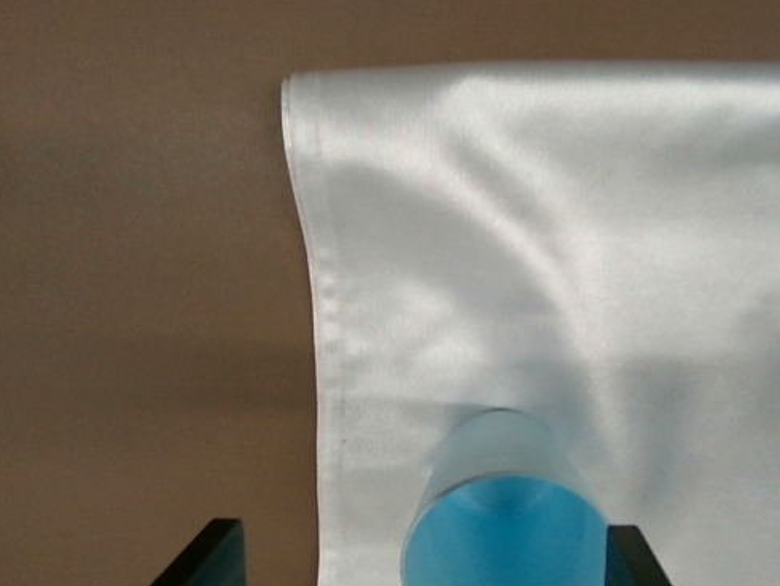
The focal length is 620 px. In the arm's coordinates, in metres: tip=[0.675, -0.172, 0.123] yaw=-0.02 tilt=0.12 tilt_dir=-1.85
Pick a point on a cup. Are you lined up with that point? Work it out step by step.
Cup: at (507, 575)
Going straight down, the gripper lands at: (450, 399)
Error right in the picture ≈ 0.023 m
Error up in the picture ≈ -0.063 m
Picture right, in the arm's axes = (cos(yaw), sin(yaw)) = (cos(-0.02), sin(-0.02)) = (1.000, -0.020)
Picture up, in the arm's axes = (-sin(yaw), cos(yaw)) = (0.020, 1.000)
Move = error right · picture right + error up · picture up = 0.023 · (1.000, -0.020) + (-0.063) · (0.020, 1.000) = (0.022, -0.063) m
Goal = tip + move = (0.675, -0.172) + (0.022, -0.063) = (0.697, -0.235) m
Length of the move = √(0.022² + (-0.063)²) = 0.067 m
Lined up (within 0.02 m)? 0.067 ≥ 0.02, so no
